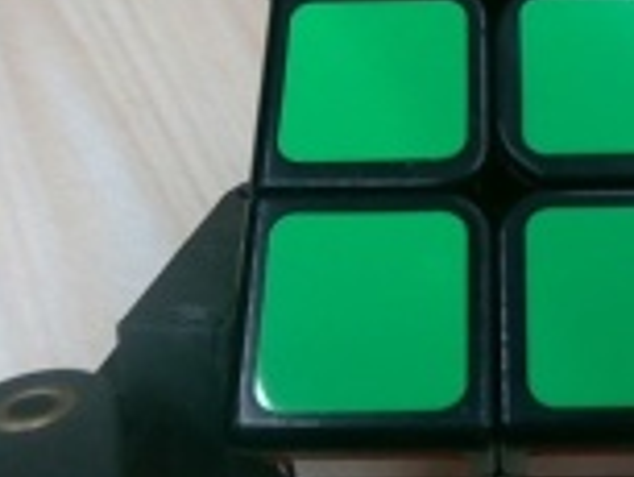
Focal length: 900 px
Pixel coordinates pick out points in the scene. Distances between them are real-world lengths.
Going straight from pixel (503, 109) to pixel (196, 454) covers thirty-four millimetres.
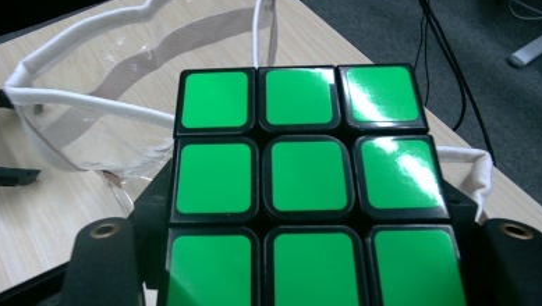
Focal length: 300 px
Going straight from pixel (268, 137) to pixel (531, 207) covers four hundred thirty-one millimetres.
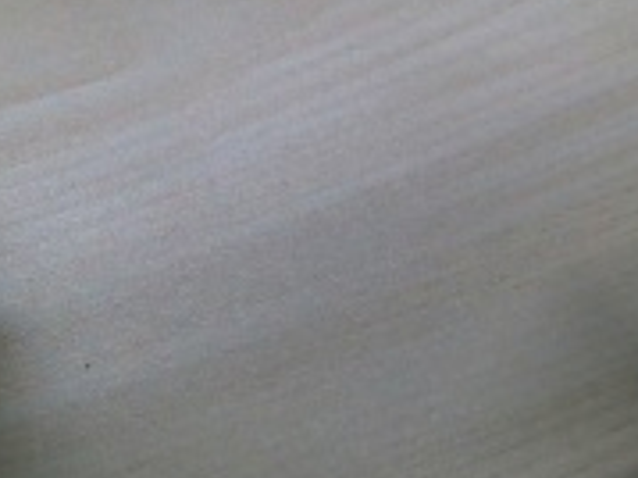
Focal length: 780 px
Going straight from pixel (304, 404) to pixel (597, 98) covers sixty-seven millimetres.
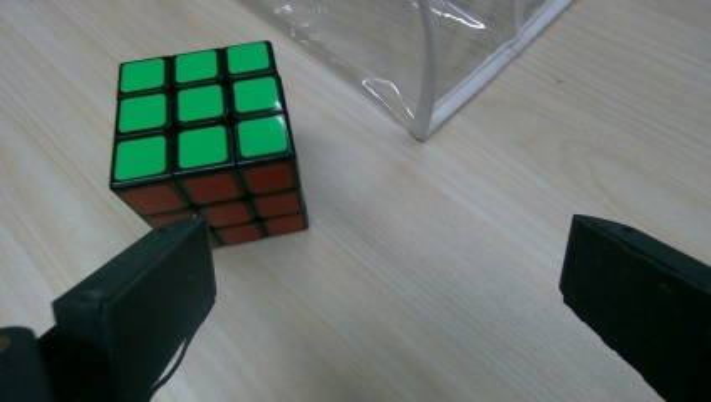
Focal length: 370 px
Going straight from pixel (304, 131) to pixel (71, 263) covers one hundred nineteen millimetres.
